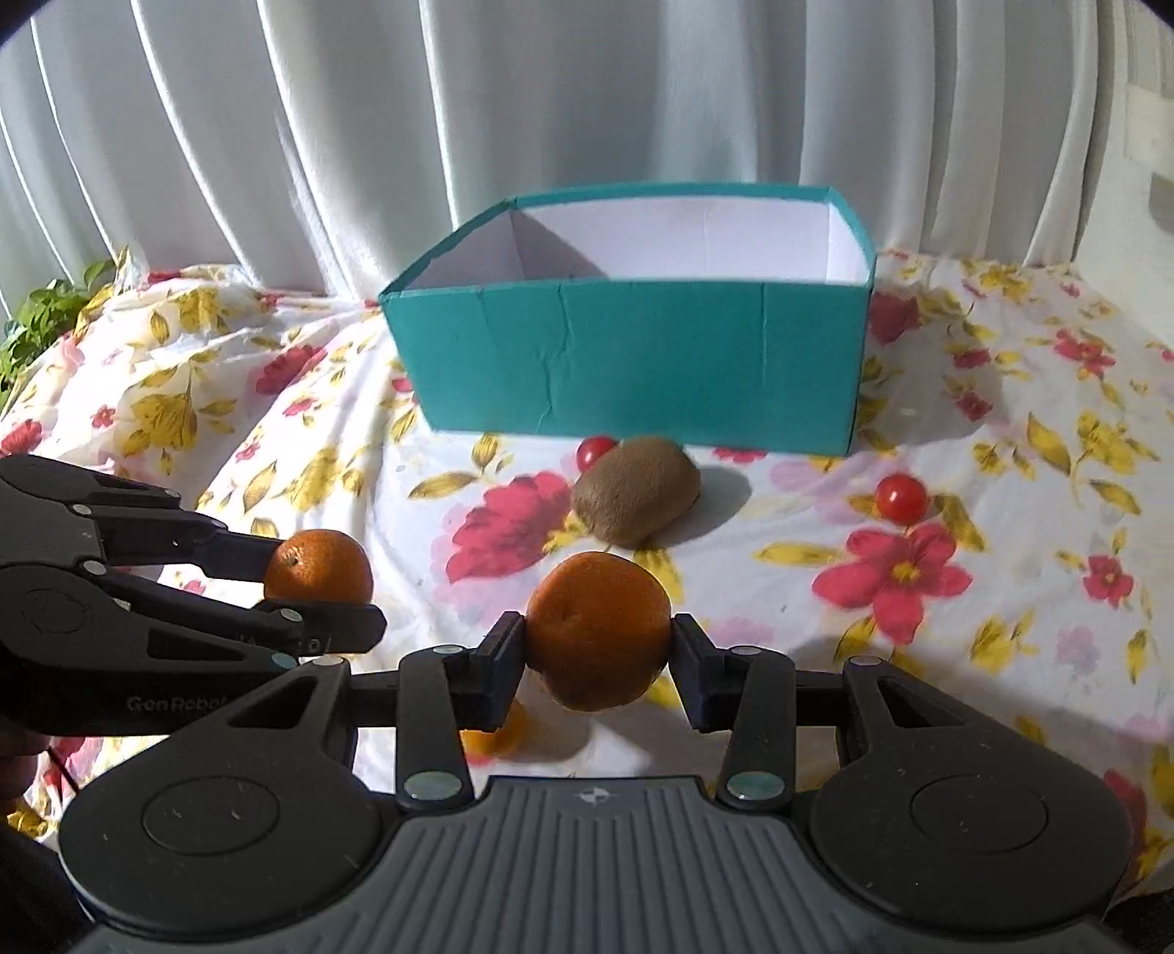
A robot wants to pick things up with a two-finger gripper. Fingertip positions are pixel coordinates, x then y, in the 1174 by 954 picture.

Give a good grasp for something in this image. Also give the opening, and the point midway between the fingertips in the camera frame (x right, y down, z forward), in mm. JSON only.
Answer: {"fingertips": [[878, 548], [911, 471]], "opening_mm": 63, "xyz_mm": [161, 7, 259]}

